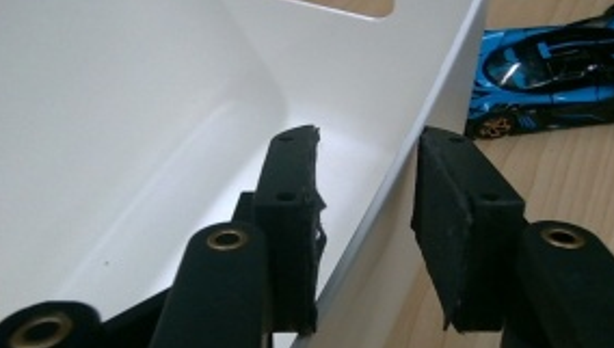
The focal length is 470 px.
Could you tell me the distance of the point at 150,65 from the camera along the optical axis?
0.829 feet

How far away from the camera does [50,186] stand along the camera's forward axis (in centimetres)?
23.0

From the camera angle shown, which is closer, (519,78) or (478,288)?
(478,288)

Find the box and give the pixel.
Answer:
[422, 65]

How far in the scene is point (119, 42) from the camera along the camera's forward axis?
0.785 ft

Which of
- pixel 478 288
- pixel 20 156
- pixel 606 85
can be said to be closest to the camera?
pixel 478 288

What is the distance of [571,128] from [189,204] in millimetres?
222

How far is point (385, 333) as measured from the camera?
0.667 feet

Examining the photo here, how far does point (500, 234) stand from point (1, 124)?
210mm

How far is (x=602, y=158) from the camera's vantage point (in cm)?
24.9

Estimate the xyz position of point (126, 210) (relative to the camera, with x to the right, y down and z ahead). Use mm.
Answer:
(-97, 20, 260)

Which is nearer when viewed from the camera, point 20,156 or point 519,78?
point 20,156

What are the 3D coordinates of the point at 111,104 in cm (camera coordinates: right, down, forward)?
(-9.9, -3.5, 24.7)

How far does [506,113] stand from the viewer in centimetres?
25.3

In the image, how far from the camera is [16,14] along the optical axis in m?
0.203

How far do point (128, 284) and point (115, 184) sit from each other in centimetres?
5.5

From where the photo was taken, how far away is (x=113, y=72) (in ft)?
0.794

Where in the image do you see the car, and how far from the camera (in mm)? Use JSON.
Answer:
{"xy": [584, 65], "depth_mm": 255}

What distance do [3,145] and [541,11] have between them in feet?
1.091
